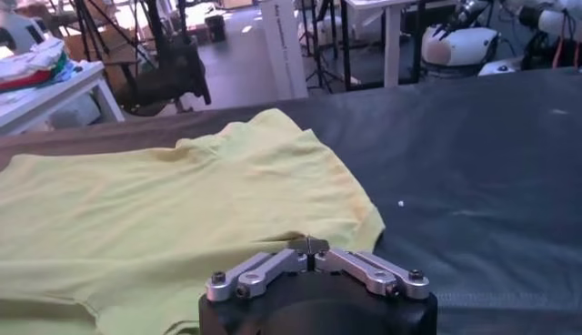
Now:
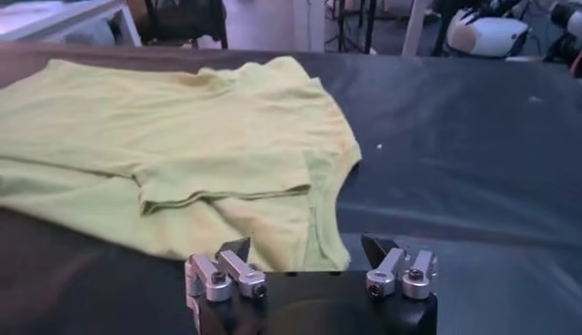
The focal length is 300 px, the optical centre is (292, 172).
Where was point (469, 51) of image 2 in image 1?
[446, 63]
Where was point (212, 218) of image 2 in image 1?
out of view
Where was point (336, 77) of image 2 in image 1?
[329, 124]
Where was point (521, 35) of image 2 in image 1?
[492, 41]
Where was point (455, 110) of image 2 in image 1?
[474, 141]
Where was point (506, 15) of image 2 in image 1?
[473, 25]
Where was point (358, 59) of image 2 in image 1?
[348, 98]
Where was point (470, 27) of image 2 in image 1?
[443, 42]
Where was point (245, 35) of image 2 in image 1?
[226, 88]
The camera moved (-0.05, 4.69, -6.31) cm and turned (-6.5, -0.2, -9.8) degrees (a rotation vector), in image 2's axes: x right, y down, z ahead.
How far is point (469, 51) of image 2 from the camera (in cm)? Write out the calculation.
Match in image 1: (446, 63)
Lens distortion: small
With the camera's turn undone = (446, 63) rotated by (6.5, 0.2, 9.8) degrees = (474, 52)
Shift in x = 474 − 469 = 5 px, too small to triangulate
Depth ≈ 236.9 cm
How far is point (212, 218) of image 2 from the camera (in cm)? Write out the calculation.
Match in image 1: out of view, so can't triangulate
Depth ≈ 28.6 cm
